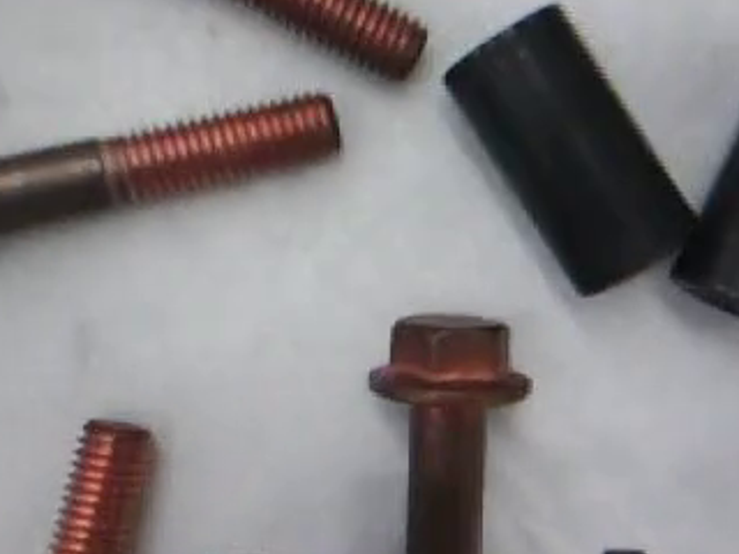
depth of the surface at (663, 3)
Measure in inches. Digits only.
5.8
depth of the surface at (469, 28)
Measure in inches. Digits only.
5.8
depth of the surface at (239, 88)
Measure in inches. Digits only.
5.7
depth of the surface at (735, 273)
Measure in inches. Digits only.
5.3
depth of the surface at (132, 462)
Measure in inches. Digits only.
5.5
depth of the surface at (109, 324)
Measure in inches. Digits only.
5.7
